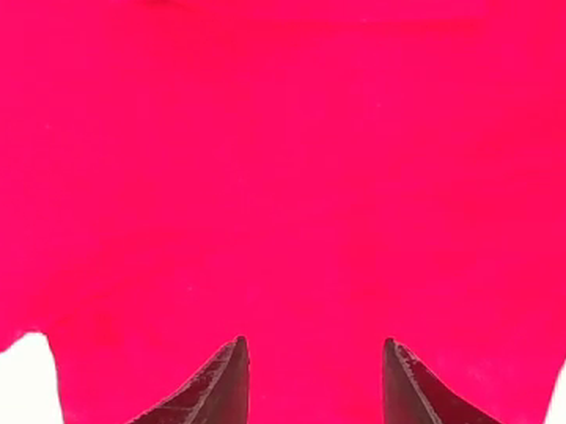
[request] Looking at this frame, how far are the fingertips from the red cloth at (x=139, y=127)?
(a) 4.8 inches
(b) 2.4 inches
[reply] (a)
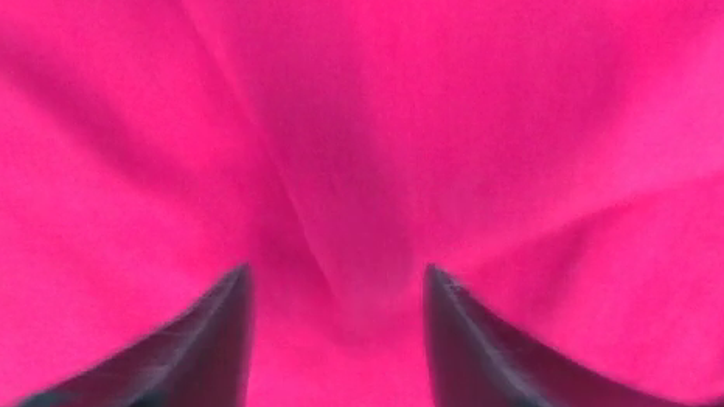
[request] Looking at this frame, how far are the fingertips from the red cloth at (x=532, y=61)?
(a) 4.2 inches
(b) 0.8 inches
(c) 1.3 inches
(d) 2.4 inches
[reply] (a)
